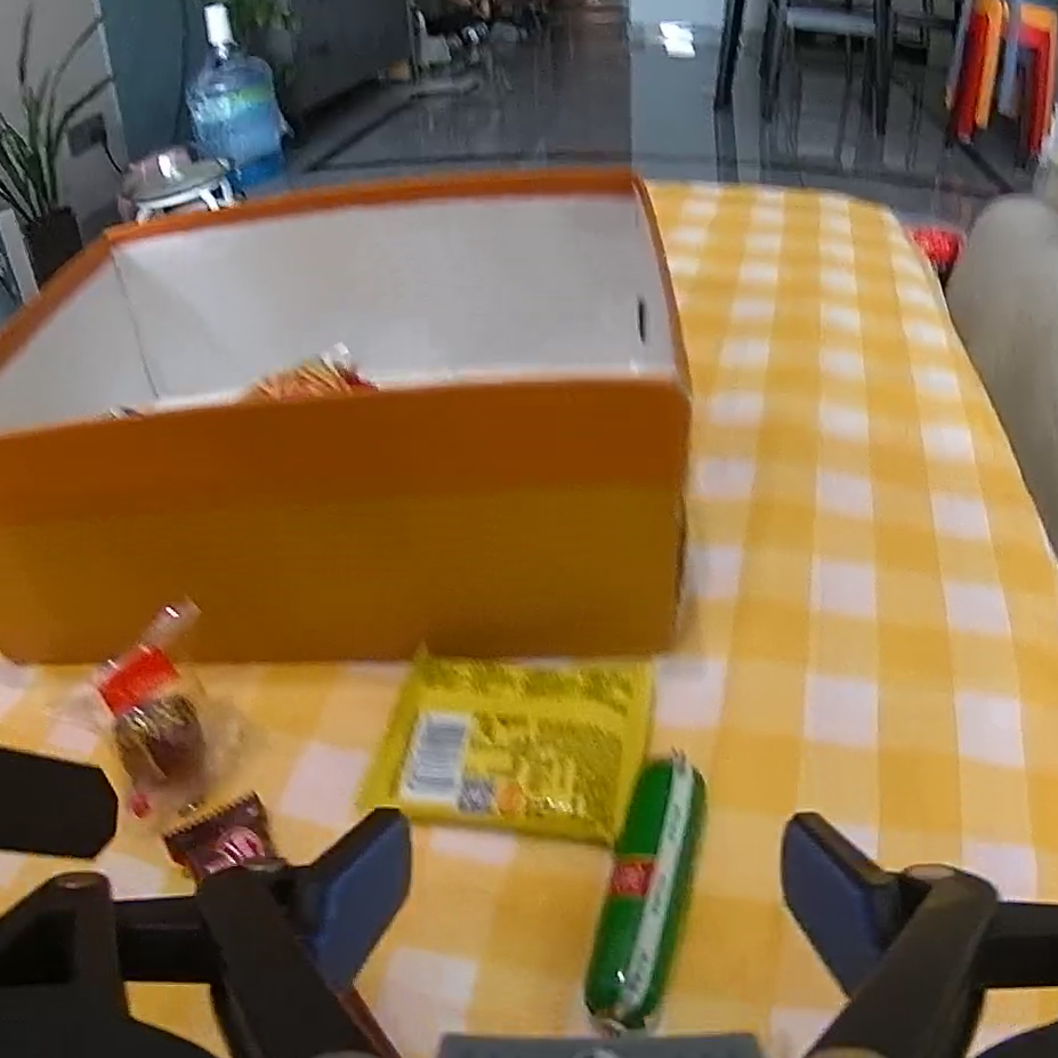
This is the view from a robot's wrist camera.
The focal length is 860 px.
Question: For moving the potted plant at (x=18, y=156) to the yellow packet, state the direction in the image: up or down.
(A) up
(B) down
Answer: (B) down

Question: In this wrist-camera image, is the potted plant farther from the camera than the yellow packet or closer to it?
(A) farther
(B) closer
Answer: (A) farther

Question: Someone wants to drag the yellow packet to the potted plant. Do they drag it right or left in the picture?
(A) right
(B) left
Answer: (B) left

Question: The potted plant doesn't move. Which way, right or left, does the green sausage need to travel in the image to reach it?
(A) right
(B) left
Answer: (B) left

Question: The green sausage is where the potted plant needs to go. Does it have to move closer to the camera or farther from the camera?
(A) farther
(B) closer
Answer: (B) closer

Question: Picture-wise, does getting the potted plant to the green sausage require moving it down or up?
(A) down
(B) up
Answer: (A) down

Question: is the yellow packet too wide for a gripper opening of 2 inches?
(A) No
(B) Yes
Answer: (B) Yes

